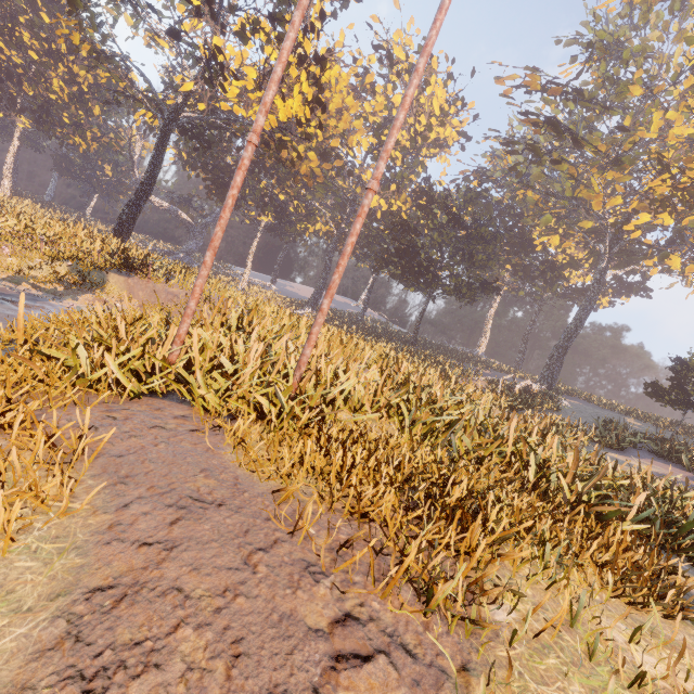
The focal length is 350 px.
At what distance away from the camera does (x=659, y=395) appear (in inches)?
928

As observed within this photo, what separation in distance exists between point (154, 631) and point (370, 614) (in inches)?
56.3

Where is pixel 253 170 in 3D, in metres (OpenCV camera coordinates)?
(-11.47, -21.55, 42.44)

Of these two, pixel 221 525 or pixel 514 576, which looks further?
pixel 514 576

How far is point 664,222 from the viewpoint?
24297 mm

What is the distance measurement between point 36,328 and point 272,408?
5640 millimetres

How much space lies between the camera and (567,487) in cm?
531

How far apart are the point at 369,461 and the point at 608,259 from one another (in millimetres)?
36301

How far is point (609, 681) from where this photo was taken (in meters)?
2.18

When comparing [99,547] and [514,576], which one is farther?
[514,576]

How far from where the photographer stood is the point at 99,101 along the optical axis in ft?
150

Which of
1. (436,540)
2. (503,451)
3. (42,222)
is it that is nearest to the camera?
(436,540)

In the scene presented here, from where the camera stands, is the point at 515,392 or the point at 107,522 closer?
the point at 107,522

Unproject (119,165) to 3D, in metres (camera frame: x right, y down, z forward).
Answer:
(-44.60, -35.66, 68.12)

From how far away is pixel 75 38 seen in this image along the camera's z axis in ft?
79.4

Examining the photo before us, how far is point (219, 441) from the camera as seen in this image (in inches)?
164

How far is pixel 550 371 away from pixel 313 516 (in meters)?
34.6

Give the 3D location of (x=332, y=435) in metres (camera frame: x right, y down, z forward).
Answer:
(-0.22, 1.31, 5.13)

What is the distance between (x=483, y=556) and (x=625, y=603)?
5.86 feet

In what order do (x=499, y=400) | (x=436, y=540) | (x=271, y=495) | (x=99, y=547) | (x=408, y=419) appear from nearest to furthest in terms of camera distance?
1. (x=99, y=547)
2. (x=436, y=540)
3. (x=271, y=495)
4. (x=408, y=419)
5. (x=499, y=400)

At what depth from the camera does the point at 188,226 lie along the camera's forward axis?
58.4 m

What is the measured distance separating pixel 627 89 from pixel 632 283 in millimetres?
22562

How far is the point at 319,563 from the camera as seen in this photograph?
113 inches
